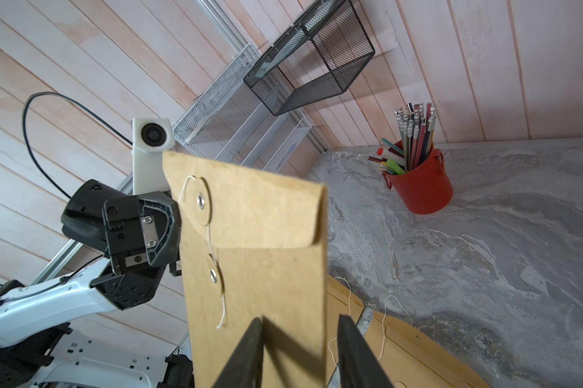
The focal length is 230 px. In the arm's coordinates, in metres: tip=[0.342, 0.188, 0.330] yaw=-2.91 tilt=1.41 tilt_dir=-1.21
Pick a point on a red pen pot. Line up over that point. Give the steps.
Red pen pot: at (421, 183)
Spot straight below the gripper: (304, 330)
Error right in the picture ≈ 0.079 m
Error up in the picture ≈ 0.297 m
Picture right, in the arm's axes = (cos(yaw), sin(yaw)) = (cos(-2.91), sin(-2.91)) = (-0.973, -0.230)
Picture up, in the arm's axes = (-sin(yaw), cos(yaw)) = (0.230, -0.973)
Move = error right · picture right + error up · picture up = 0.079 · (-0.973, -0.230) + 0.297 · (0.230, -0.973) = (-0.009, -0.307) m
Goal = tip + move = (0.342, 0.188) + (-0.009, -0.307) = (0.333, -0.119) m
Length of the move = √((-0.009)² + (-0.307)²) = 0.307 m
Lined up already (within 0.02 m)? 0.307 ≥ 0.02, so no
